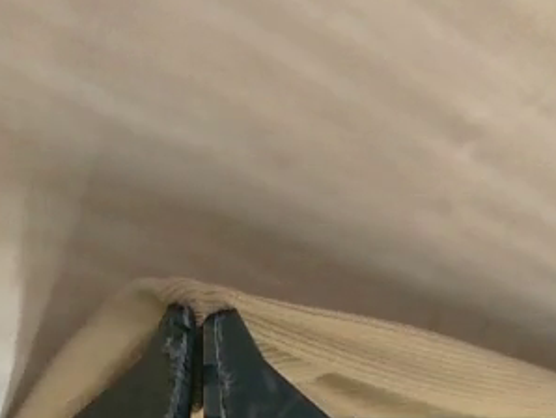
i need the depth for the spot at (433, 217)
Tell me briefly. Its depth is about 262 millimeters.
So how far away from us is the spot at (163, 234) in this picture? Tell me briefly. The camera is 205 millimeters from the spot at (163, 234).
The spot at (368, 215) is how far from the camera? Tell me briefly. It's about 246 millimeters away.
